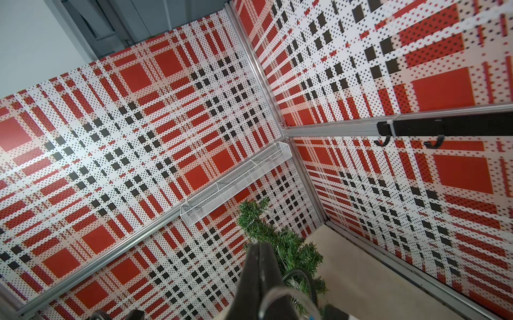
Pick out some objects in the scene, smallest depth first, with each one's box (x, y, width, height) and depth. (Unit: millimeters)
green artificial pine branch: [238, 197, 89, 117], 435 mm
white wire shelf: [180, 142, 112, 85], 649 mm

